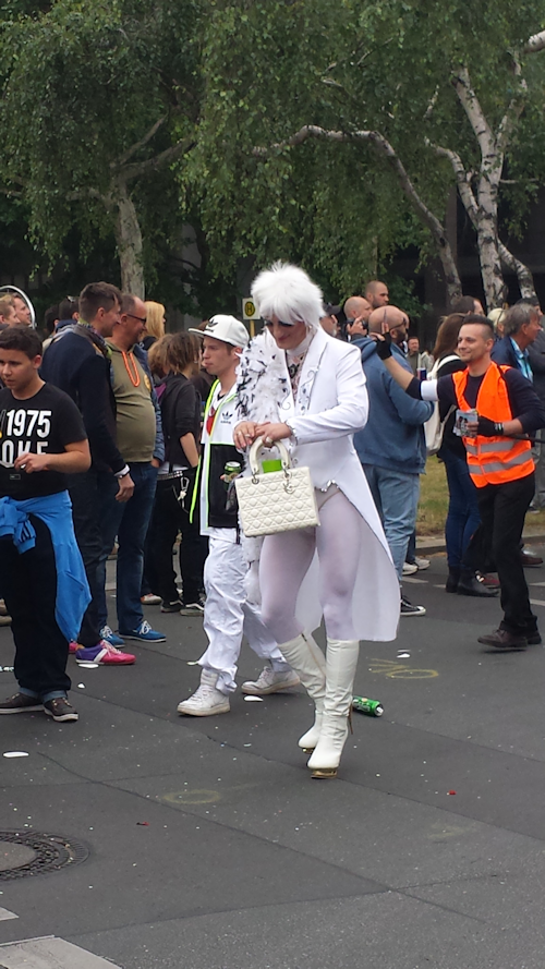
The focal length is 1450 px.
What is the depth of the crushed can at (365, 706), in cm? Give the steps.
Edges: (352, 702), (383, 710)
Real span ≈ 15.5 cm
Apparent span = √((383 − 352)² + (710 − 702)²) = 32 px
Distance = focal length × real span ÷ apparent span = 1450 × 15.5 ÷ 32 = 702.3 cm
